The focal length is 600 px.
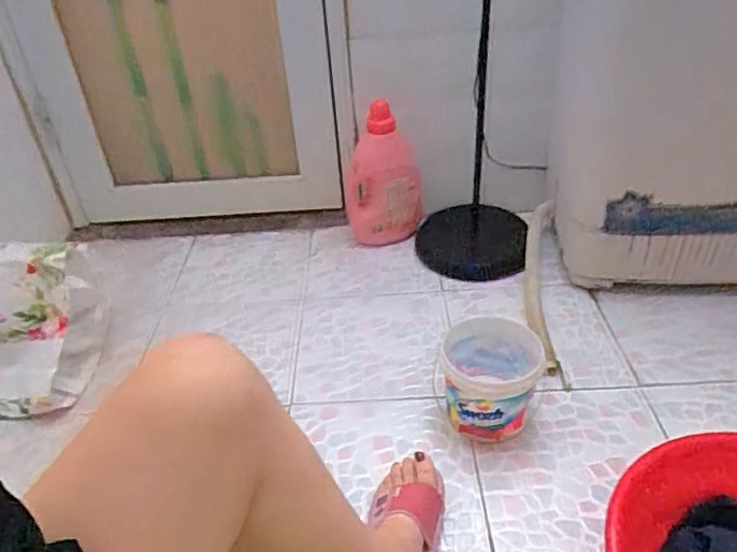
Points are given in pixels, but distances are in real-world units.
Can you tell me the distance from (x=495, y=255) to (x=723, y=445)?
0.617m

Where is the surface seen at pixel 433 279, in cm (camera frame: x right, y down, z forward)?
(13.4, 0.8, 123.5)

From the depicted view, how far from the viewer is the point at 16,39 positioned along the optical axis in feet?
3.491

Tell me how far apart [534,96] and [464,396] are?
679 millimetres

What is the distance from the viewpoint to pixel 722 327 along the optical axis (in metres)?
1.059

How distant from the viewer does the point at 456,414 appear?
3.016ft

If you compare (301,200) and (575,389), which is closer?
(575,389)

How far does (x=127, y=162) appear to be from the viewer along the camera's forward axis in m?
1.257

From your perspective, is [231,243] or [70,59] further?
[231,243]

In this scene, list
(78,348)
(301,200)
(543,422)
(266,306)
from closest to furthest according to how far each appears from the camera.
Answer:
(543,422), (78,348), (266,306), (301,200)

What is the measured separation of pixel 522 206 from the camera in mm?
1405

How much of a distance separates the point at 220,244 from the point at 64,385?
459 mm

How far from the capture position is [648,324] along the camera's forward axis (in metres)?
1.107

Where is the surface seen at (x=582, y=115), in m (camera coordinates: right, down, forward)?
(0.436, -0.326, 1.218)

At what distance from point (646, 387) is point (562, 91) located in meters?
0.609

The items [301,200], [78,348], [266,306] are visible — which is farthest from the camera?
[301,200]

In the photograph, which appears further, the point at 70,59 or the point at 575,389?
the point at 70,59

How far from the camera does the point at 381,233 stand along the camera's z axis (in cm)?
130.2

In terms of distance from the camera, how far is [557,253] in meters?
1.228

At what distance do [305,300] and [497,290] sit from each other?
0.386 m

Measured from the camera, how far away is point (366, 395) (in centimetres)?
100.8

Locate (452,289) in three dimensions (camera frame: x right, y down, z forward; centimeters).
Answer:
(16.9, 2.7, 120.3)

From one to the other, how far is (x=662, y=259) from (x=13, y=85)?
1.262 metres
